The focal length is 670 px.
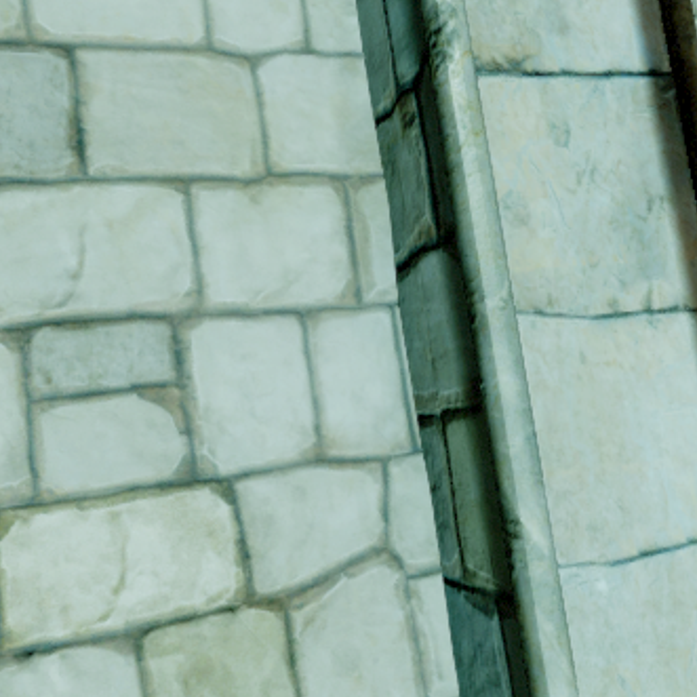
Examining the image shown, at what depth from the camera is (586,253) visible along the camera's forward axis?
63.8 inches

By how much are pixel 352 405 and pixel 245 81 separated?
2.81 feet

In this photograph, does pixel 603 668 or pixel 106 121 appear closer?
pixel 603 668

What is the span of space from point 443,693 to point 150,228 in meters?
1.32

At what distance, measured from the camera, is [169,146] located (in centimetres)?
160

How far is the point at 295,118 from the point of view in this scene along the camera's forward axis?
5.77 feet

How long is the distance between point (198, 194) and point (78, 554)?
875 mm

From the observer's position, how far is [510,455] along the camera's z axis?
141 cm

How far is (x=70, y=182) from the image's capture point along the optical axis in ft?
4.85

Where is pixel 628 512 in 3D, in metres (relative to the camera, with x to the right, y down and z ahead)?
(0.58, 0.36, 1.54)

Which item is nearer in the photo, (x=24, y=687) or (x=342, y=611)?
(x=24, y=687)

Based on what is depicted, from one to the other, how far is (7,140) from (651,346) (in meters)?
1.51

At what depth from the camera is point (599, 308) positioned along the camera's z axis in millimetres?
1607

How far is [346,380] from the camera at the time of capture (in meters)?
1.68

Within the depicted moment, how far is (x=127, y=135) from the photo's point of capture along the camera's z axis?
1.56 metres

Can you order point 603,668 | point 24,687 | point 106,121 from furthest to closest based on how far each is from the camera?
point 106,121, point 603,668, point 24,687

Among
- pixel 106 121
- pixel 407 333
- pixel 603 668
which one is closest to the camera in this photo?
pixel 603 668

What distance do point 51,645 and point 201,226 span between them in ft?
3.27

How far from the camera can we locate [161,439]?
145cm

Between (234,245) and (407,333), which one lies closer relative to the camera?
(234,245)

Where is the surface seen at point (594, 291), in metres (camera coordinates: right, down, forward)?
(0.52, -0.12, 1.61)

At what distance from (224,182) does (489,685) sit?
133 cm

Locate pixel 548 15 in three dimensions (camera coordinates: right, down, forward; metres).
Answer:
(0.43, -0.75, 1.70)
